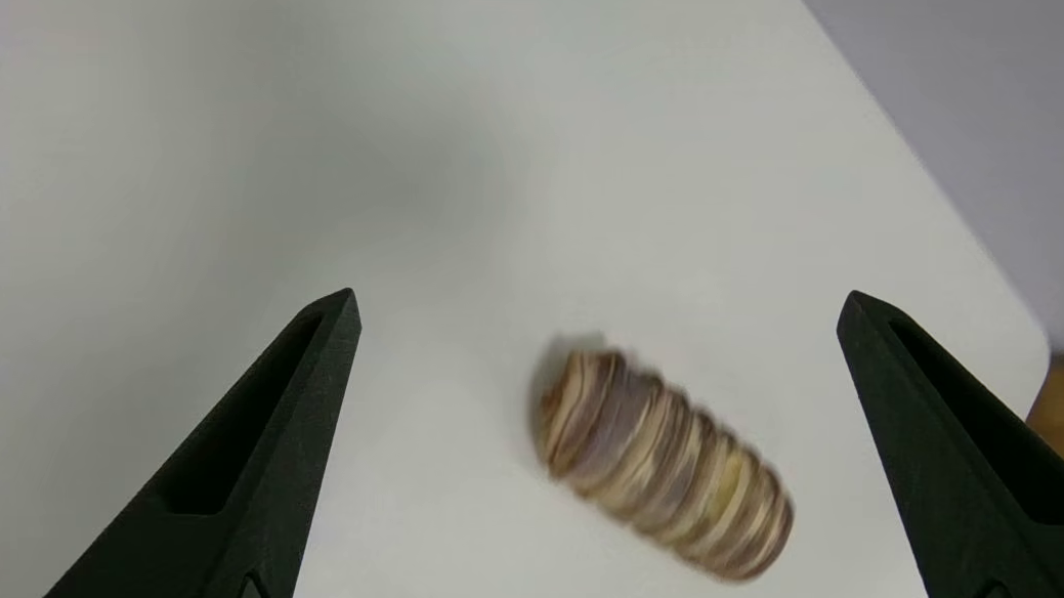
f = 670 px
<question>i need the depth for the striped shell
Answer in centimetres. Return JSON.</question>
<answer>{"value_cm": 31.2}</answer>
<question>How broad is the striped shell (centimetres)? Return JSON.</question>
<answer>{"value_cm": 6.9}</answer>
